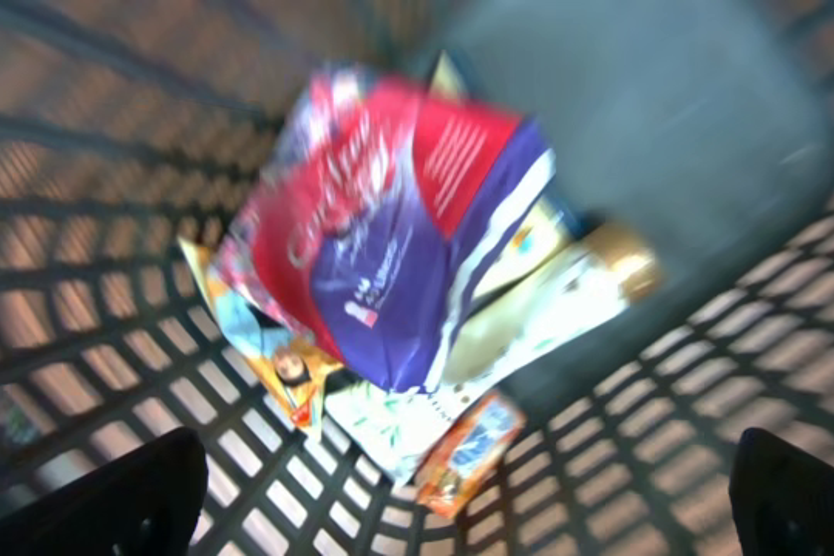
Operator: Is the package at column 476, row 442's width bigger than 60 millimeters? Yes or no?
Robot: No
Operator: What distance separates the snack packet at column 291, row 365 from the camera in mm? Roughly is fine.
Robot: Approx. 266 millimeters
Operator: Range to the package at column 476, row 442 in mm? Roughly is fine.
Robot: Approx. 289 millimeters
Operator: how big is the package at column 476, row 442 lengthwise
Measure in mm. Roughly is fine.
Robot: Approx. 74 millimeters
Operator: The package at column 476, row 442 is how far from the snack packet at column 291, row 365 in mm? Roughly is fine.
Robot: Approx. 112 millimeters
